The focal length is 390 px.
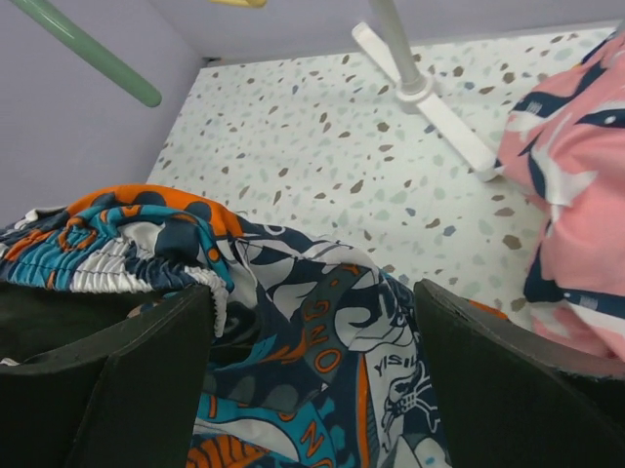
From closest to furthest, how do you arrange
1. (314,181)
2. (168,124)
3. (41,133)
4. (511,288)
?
(511,288) → (314,181) → (41,133) → (168,124)

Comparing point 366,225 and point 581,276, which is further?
point 366,225

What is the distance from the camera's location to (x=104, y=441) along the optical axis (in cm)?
6.9

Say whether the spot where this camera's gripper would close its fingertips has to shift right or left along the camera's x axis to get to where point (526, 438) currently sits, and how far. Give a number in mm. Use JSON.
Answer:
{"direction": "right", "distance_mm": 38}

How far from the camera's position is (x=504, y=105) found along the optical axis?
49.6cm

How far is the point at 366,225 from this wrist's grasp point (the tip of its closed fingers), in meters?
0.382

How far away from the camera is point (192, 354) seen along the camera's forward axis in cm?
11.1

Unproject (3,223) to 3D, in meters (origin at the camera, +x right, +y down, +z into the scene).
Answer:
(-0.530, -0.027, 0.635)

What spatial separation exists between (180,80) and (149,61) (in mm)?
75

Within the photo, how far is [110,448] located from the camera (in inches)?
2.80

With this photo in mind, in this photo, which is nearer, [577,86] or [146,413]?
[146,413]

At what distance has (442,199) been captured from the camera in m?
0.489

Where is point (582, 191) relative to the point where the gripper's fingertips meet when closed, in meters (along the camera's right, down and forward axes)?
(0.186, -0.052, 0.118)

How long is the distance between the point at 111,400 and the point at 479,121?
0.534 m

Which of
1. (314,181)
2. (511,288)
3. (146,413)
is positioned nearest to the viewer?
(146,413)

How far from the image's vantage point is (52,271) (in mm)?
128

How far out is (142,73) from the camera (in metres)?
0.782

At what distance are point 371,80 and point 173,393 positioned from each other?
0.609 metres

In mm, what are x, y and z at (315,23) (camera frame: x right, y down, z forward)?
(-8, -382, 672)

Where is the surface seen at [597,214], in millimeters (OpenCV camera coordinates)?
(191, -18, 262)

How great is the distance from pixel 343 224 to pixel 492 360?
0.464m

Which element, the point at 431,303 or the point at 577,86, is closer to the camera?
the point at 431,303

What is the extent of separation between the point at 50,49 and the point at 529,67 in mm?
757

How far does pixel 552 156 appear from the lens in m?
0.275

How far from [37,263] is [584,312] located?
1.058 ft

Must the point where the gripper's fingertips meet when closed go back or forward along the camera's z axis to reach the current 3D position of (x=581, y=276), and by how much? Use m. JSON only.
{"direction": "forward", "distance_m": 0.120}

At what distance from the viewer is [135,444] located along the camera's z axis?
7.8 centimetres
